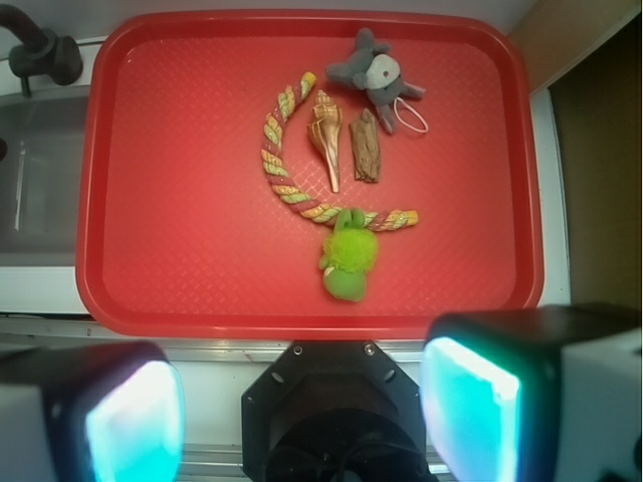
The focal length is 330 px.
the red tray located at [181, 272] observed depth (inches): 11.6
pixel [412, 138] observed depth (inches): 12.0
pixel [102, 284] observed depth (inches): 11.6
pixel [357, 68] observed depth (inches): 11.2
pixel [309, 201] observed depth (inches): 11.4
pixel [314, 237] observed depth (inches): 11.6
